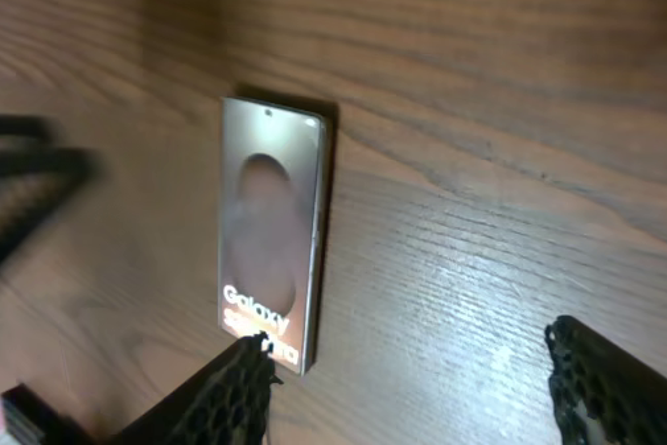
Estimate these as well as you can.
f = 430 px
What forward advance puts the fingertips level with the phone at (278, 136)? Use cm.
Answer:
15.5 cm.
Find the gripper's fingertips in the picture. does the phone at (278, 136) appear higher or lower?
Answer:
Higher.
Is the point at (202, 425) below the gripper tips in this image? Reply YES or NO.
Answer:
YES.
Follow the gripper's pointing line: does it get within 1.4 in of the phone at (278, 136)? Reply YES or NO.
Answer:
NO.
